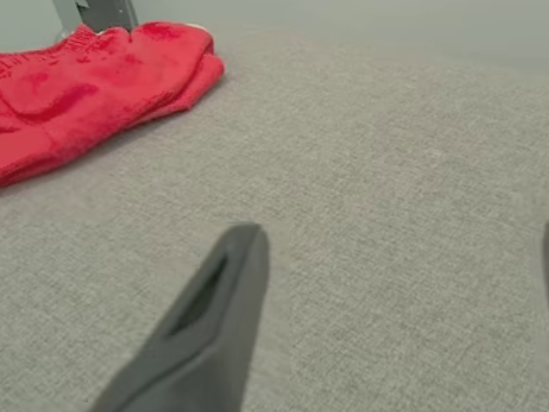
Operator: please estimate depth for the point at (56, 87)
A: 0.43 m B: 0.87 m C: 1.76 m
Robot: A
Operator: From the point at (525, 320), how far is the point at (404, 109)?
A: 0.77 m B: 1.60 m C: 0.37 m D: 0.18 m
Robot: D
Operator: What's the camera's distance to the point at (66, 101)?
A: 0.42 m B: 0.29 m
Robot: A
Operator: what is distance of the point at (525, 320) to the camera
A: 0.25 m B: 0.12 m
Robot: A
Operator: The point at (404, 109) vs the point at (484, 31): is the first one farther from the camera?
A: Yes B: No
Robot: B
